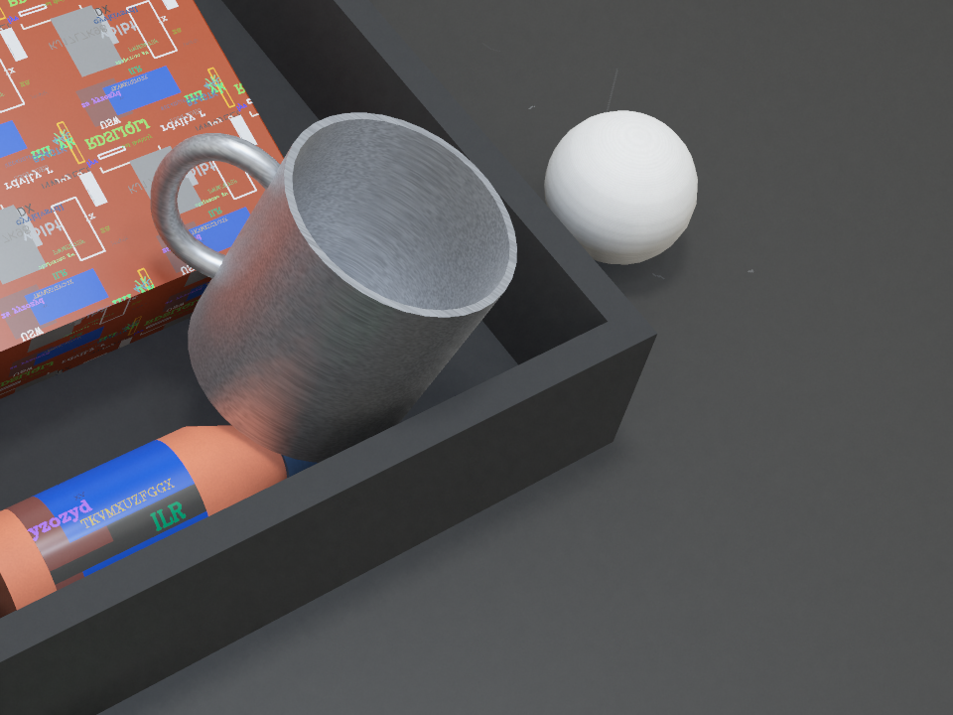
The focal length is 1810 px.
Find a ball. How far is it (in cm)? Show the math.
Position in the image: (621, 186)
Endpoints: (575, 127), (673, 241)
Apparent size = sqrt((673 - 575)**2 + (241 - 127)**2) = 150 px
Actual size ~ 6.4 cm
Distance from the camera = focal length * actual size / apparent size = 1810 * 6.4 / 150 = 77.2 cm
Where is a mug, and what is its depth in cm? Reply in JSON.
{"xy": [306, 317], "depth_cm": 61.2}
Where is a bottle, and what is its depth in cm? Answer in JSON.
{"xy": [128, 506], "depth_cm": 63.5}
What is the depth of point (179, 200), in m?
0.695
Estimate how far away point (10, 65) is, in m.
0.692
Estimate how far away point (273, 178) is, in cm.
62.7
